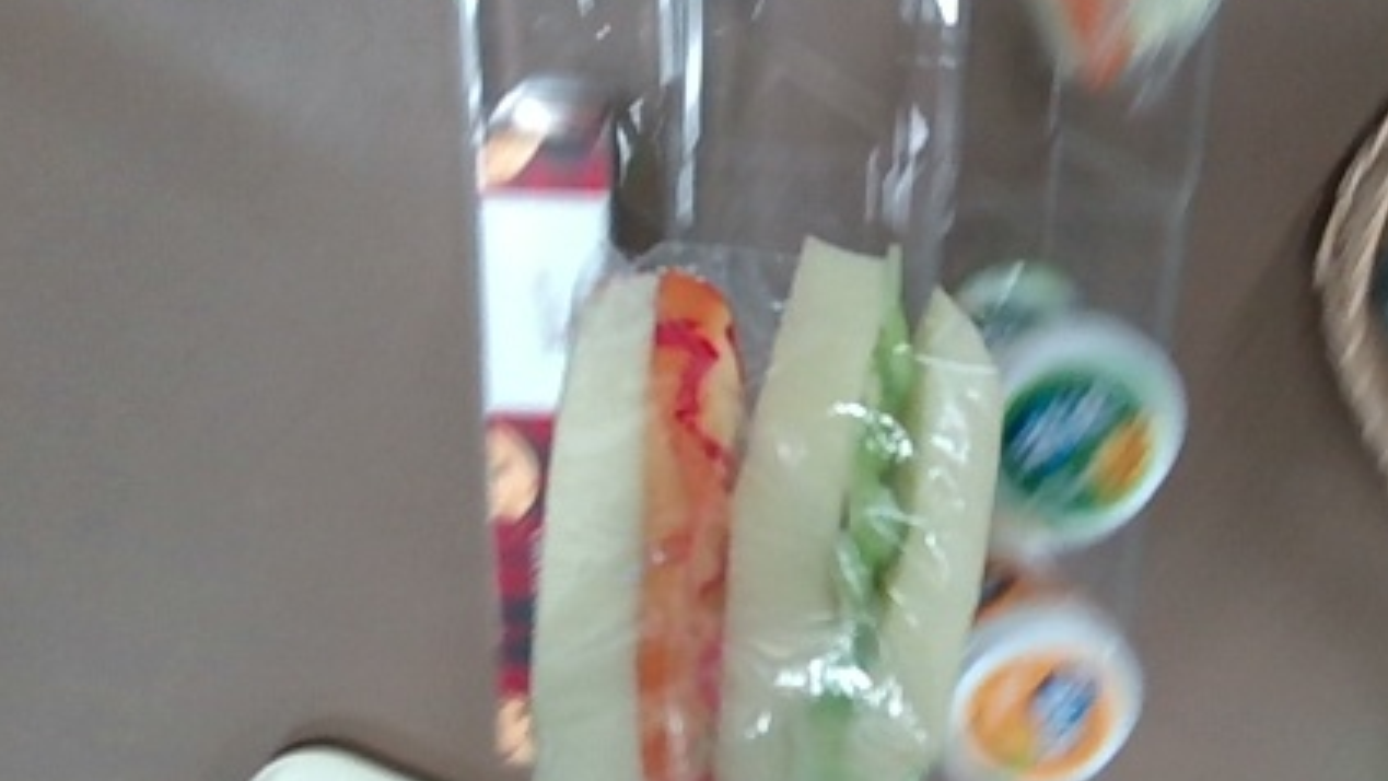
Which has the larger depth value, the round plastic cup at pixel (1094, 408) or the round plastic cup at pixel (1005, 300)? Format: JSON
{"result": "round plastic cup at pixel (1005, 300)"}
